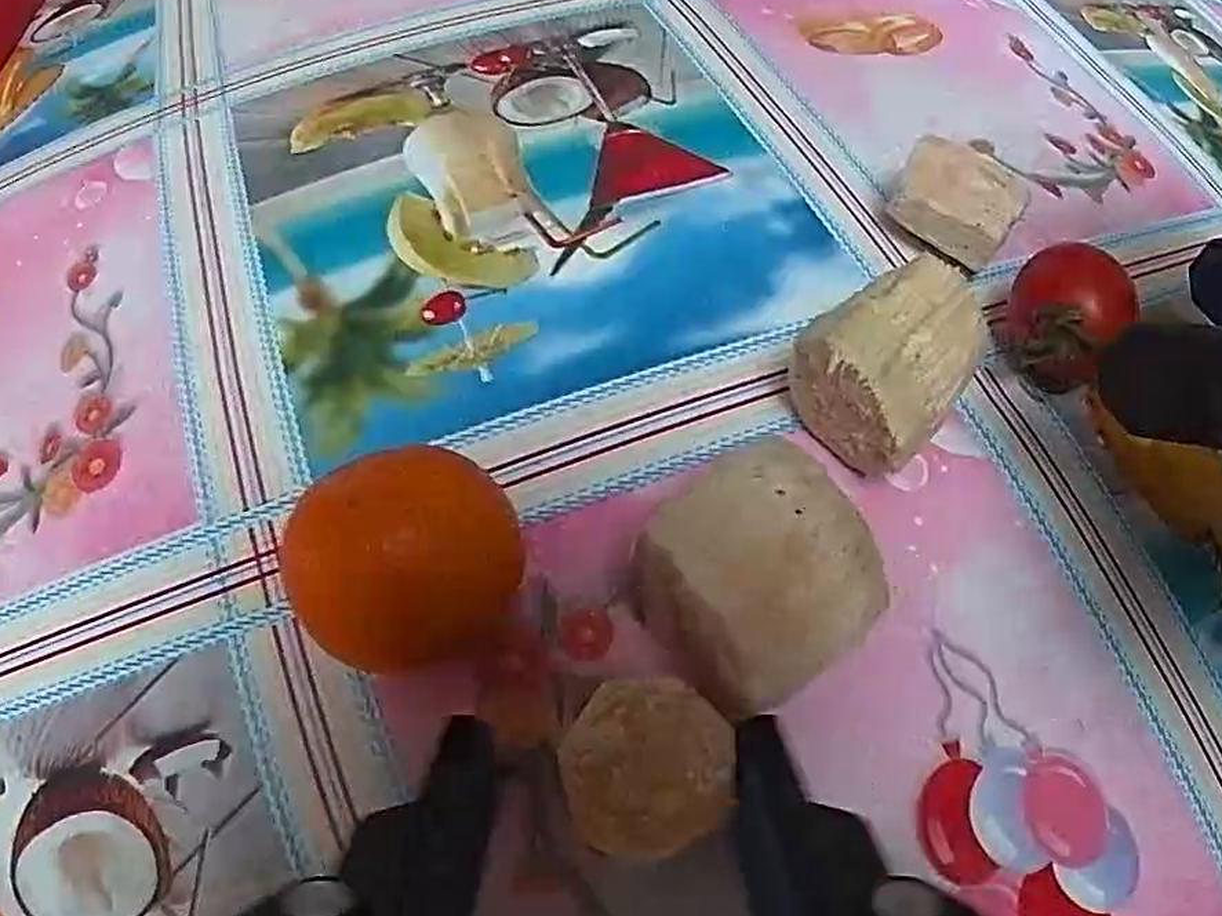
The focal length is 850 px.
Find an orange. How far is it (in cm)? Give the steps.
Position in the image: (402, 552)
Endpoints: (284, 582), (520, 535)
Apparent size = sqrt((520 - 284)^2 + (582 - 535)^2) = 241 px
Actual size: about 3.4 cm
Distance = focal length * actual size / apparent size = 850 * 3.4 / 241 = 12.0 cm
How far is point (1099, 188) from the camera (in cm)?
19.9
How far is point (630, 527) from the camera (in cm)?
14.5
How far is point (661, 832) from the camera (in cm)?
10.7
